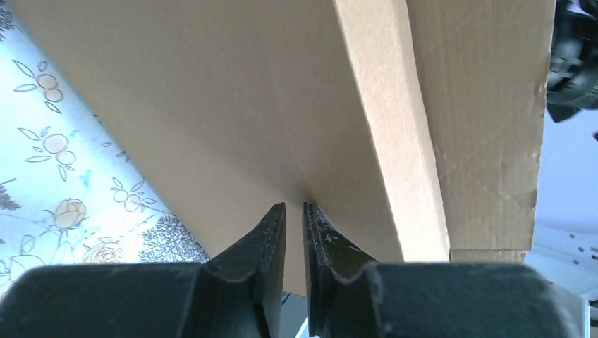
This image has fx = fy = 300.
- viewer distance to point (464, 55) (centimeters): 13.0
- range to point (402, 210) (centimeters): 13.4
- point (182, 282)/point (443, 55) farther from lens: point (443, 55)
- point (182, 282) to point (139, 30) dist (centimeters): 12.9
- nearer to lens (point (223, 186) / point (154, 58)): point (154, 58)
- point (139, 30) distance from viewpoint (centimeters): 12.5
